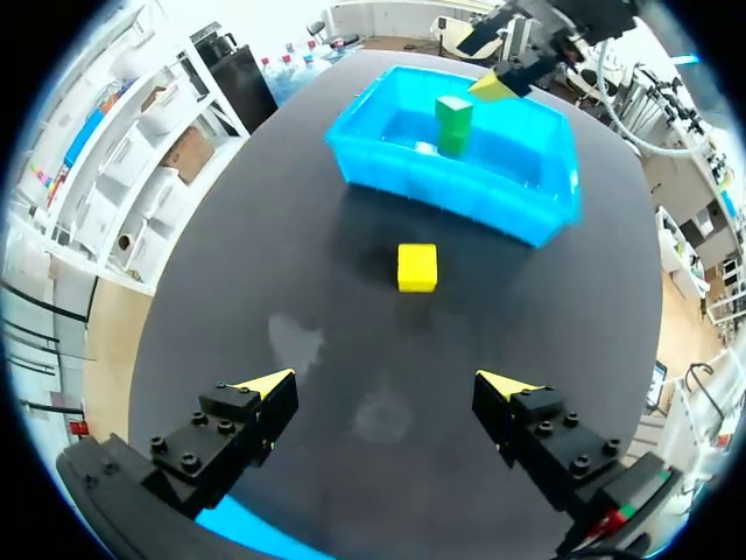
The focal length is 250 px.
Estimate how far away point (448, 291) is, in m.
0.212
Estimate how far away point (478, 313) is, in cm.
20.4
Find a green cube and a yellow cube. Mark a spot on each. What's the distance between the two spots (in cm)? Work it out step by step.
Green cube: at (455, 111), depth ~ 19.4 cm
Yellow cube: at (417, 257), depth ~ 19.0 cm
Difference in the image plane ~ 15.8 cm
Depth difference = 19.4 - 19.0 = 0.4 cm
Total distance = sqrt(difference in the image plane**2 + depth difference**2) = sqrt(15.8**2 + 0.4**2) = 15.8 cm
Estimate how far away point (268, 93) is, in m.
1.087
